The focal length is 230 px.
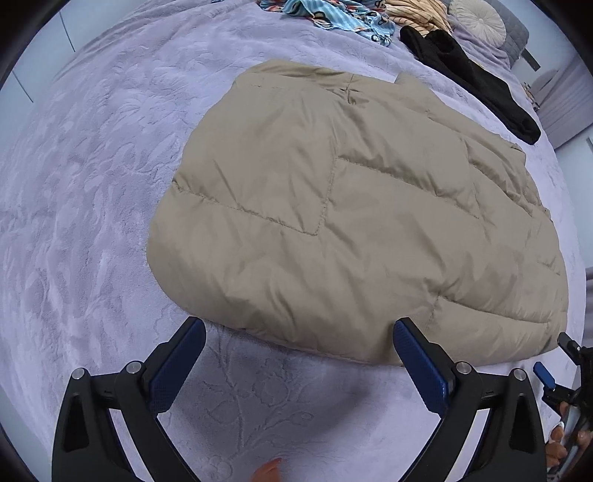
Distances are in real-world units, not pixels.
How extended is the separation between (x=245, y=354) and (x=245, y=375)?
1.7 centimetres

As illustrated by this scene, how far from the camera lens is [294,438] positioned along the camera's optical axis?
14.1cm

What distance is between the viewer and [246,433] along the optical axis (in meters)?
0.14

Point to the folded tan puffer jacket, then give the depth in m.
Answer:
(352,223), 0.133 m

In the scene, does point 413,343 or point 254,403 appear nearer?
point 413,343

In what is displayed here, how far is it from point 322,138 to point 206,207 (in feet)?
0.30

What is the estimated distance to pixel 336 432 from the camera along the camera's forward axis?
147 millimetres

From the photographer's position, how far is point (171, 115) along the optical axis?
0.19 meters

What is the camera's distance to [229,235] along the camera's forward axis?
0.430 feet

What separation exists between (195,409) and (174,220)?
141 mm

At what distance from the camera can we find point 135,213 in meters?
0.16

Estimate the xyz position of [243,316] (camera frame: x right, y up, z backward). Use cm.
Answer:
(-3.2, -3.6, -12.8)

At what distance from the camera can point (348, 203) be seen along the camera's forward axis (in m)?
0.14

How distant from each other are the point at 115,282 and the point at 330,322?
169mm

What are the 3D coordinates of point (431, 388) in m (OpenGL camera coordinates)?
(0.050, -0.051, -0.065)

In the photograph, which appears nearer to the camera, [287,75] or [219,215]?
[219,215]

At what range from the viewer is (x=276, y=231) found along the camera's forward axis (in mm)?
132
